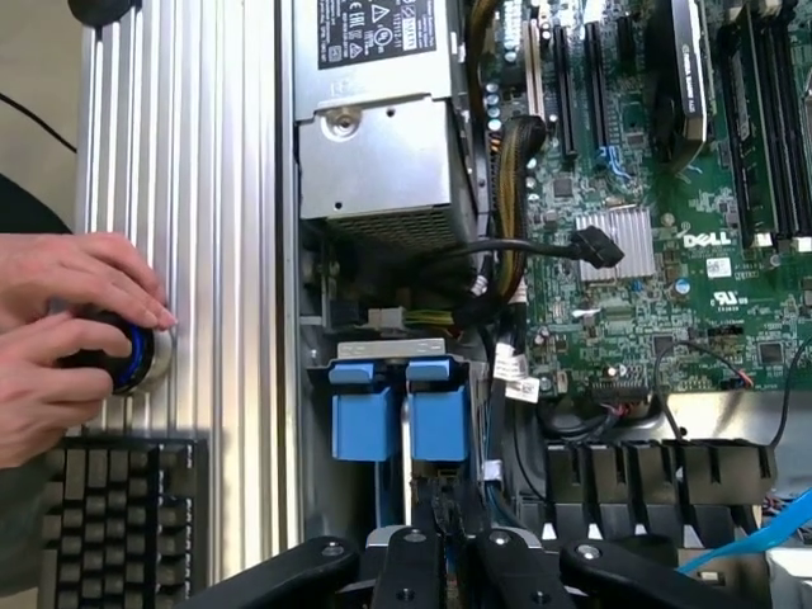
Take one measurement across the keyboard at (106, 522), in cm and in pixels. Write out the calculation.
Physical span ≈ 12.2 cm
Opposite edges: (44, 521), (207, 526)
Span in pixels = √((207 - 44)² + (526 - 521)²) = 163 px
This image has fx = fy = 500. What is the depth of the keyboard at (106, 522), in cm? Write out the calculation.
Depth = focal length × physical span / span in pixels = 500 × 12.2 / 163 = 37.4 cm
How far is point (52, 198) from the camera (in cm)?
146.9
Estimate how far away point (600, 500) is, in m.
0.235
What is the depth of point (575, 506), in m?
0.237
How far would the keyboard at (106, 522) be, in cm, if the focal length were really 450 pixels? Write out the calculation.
Depth = focal length × physical span / span in pixels = 450 × 12.2 / 163 = 33.7 cm
